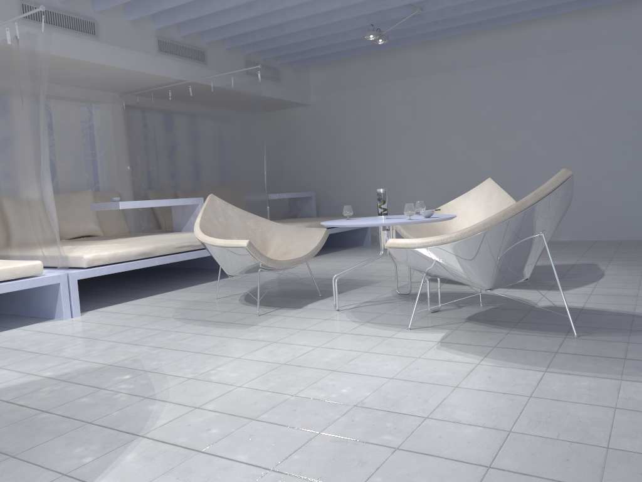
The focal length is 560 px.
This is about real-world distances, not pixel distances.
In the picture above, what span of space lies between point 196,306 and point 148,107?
3269 millimetres

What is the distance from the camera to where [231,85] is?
5.55 m

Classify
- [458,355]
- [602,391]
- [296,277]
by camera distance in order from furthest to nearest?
[296,277] > [458,355] > [602,391]

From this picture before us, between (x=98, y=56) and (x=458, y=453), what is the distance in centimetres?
479

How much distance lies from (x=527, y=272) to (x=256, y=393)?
4.95 ft

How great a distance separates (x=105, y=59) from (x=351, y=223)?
130 inches

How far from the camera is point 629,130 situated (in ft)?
19.8

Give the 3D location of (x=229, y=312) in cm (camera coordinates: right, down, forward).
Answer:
(-58, 45, 353)

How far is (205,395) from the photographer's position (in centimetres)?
204

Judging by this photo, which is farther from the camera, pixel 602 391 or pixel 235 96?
pixel 235 96

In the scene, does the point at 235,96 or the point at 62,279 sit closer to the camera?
the point at 62,279

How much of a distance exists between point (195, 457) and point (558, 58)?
6.25m

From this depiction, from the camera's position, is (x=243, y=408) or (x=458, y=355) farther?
(x=458, y=355)

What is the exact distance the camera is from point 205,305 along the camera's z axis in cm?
379

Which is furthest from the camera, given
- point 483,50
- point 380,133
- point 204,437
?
point 380,133

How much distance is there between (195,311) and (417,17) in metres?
4.11

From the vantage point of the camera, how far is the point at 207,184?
5.84 m

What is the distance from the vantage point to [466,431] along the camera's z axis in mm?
1611

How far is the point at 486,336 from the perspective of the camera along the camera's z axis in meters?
2.60

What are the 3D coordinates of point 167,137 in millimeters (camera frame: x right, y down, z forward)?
(-1676, -1128, 6079)

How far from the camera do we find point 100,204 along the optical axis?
5.06m

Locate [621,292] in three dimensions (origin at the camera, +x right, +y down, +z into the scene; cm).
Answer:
(184, 31, 341)

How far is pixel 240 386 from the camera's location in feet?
6.92
